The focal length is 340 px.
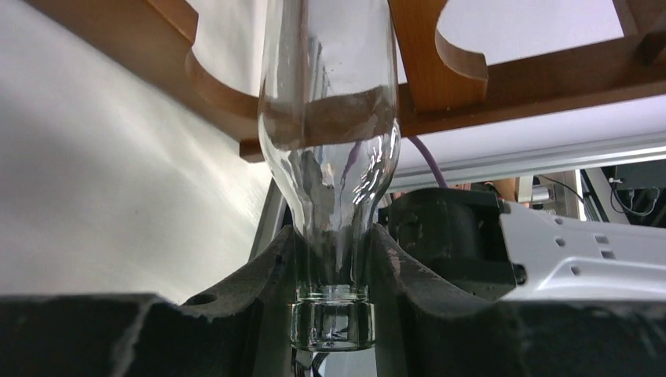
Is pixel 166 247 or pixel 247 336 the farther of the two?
pixel 166 247

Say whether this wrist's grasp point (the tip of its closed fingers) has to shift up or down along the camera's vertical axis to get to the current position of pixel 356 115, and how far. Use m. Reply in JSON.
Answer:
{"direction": "up", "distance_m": 0.045}

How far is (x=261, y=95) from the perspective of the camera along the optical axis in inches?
5.11

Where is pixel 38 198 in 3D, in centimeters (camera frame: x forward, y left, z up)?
(10.8, 9.6, -0.3)

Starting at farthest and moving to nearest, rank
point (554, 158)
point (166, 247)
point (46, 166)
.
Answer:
point (554, 158)
point (166, 247)
point (46, 166)

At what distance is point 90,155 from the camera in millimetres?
126

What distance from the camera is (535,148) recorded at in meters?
0.58

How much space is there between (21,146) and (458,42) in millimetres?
463

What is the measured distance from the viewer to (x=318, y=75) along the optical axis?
11.9 cm

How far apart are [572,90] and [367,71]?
4.59 inches

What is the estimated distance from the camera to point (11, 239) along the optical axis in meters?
0.10

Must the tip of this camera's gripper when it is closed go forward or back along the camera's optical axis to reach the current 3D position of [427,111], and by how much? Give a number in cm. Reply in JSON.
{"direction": "forward", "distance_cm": 3.9}

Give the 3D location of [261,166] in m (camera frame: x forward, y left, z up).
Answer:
(0.249, 0.056, 0.017)

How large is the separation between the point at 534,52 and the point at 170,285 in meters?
0.50

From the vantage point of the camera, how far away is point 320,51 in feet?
0.39

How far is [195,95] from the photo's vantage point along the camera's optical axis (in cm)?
16.4

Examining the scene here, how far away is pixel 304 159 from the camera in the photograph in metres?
0.12

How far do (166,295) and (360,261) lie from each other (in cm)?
9.2

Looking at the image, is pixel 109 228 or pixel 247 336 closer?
pixel 247 336

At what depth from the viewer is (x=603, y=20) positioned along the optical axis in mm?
406

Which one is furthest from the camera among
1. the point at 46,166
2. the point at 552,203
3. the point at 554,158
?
the point at 552,203

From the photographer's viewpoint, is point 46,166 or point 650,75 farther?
point 650,75

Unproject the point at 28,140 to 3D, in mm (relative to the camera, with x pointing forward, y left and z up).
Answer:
(107, 99, 16)

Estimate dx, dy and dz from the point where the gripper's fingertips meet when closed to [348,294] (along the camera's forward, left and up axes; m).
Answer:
(-0.032, -0.005, -0.018)

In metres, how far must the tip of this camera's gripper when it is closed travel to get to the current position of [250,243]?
0.09

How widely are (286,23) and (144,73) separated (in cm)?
7.1

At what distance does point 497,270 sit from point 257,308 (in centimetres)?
17.1
